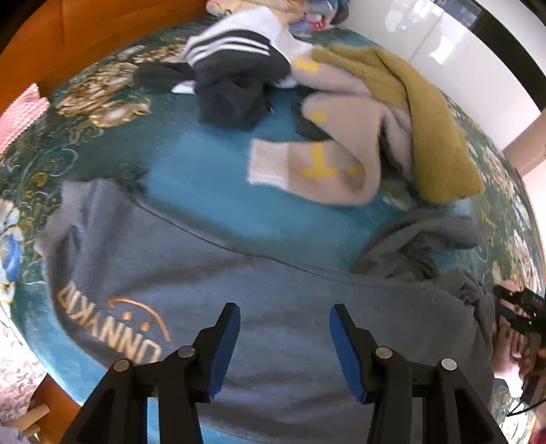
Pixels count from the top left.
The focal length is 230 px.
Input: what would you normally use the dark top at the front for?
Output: wearing on your upper body
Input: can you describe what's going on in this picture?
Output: a dark grey-blue long-sleeved top is spread out on a teal cloth with a patterned border. more clothes are bunched up behind it, including mustard, beige and black and white pieces. two black gripper fingers reach in from the bottom.
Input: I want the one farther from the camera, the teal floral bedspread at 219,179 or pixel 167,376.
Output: the teal floral bedspread at 219,179
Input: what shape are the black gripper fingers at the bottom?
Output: they're angular and taper to narrow tips.
